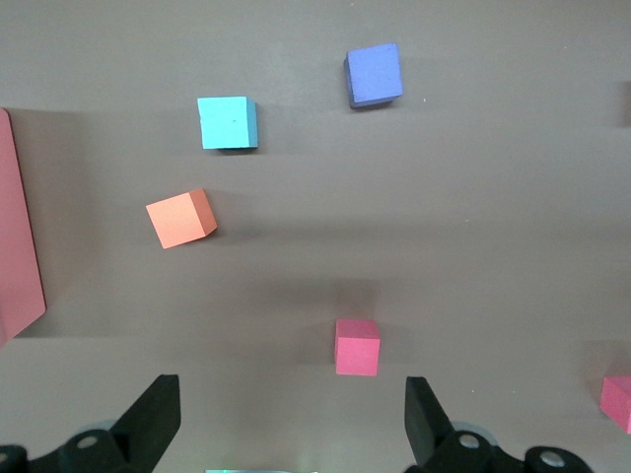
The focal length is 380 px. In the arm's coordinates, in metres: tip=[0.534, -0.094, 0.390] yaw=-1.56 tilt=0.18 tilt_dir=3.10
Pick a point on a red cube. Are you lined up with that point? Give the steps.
Red cube: pixel (355, 345)
Spot straight below the gripper: (313, 209)
Error right in the image ~ 0.054 m
Error up in the image ~ -0.180 m
Image right, in the arm's axes = (cos(yaw), sin(yaw)) = (cos(-1.56), sin(-1.56)) = (0.011, -1.000)
Image up, in the arm's axes = (-sin(yaw), cos(yaw)) = (1.000, 0.011)
Move = error right * image right + error up * image up = 0.054 * (0.011, -1.000) + (-0.180) * (1.000, 0.011) = (-0.179, -0.056) m
New position = tip + move = (0.534, -0.094) + (-0.179, -0.056) = (0.355, -0.150) m
Distance to move = sqrt((-0.179)**2 + (-0.056)**2) = 0.188 m
Lined up (within 0.02 m)? 0.188 >= 0.02, so no
